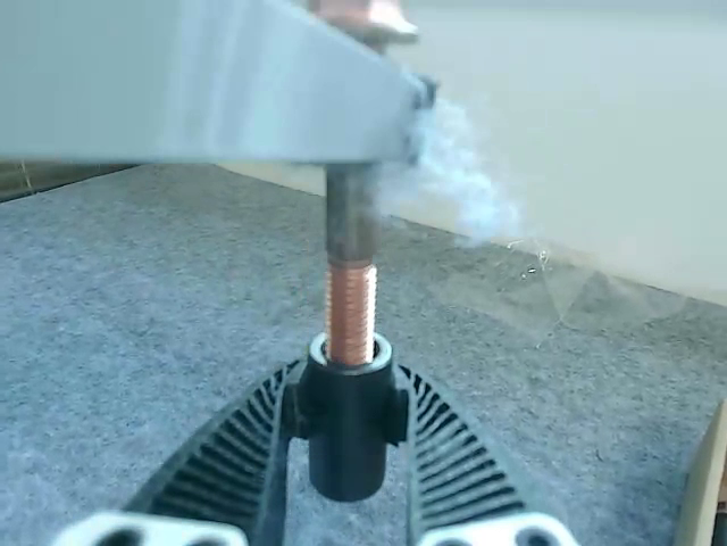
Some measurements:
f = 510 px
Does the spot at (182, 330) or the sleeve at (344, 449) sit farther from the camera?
The spot at (182, 330).

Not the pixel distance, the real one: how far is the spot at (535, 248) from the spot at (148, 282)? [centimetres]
35.1 centimetres.

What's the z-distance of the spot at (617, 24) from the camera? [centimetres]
38.5 centimetres.

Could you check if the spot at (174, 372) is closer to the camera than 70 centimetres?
Yep.

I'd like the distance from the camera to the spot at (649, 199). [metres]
0.421 metres.

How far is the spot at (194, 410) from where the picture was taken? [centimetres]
30.4 centimetres.

